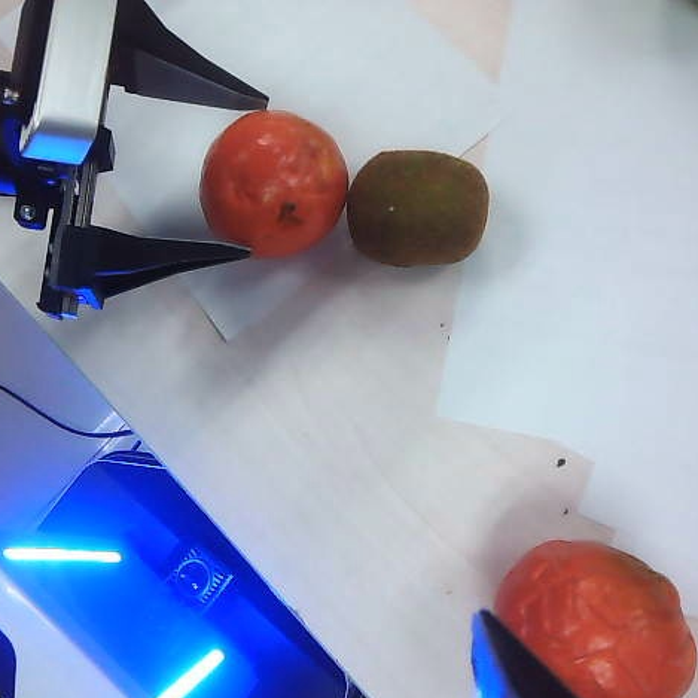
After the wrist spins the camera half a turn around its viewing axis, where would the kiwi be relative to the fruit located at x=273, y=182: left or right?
left

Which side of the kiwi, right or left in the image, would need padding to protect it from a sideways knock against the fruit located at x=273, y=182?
left

